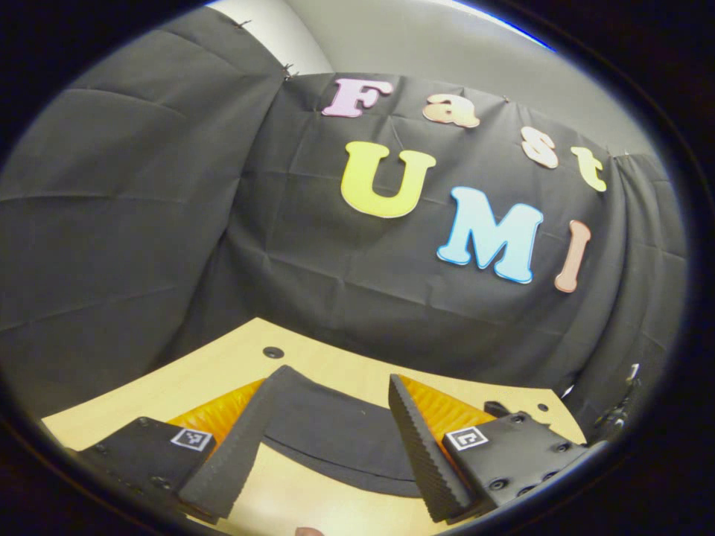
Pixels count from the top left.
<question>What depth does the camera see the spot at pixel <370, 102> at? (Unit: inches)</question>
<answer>35.7 in</answer>
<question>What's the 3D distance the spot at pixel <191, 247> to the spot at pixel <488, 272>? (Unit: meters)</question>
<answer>1.310 m</answer>
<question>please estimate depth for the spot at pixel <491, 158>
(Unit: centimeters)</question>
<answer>78.4 cm</answer>
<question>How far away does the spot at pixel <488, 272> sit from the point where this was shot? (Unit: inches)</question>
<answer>31.4 in</answer>
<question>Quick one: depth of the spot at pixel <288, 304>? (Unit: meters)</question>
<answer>1.004 m</answer>
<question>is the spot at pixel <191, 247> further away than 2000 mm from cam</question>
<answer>No</answer>
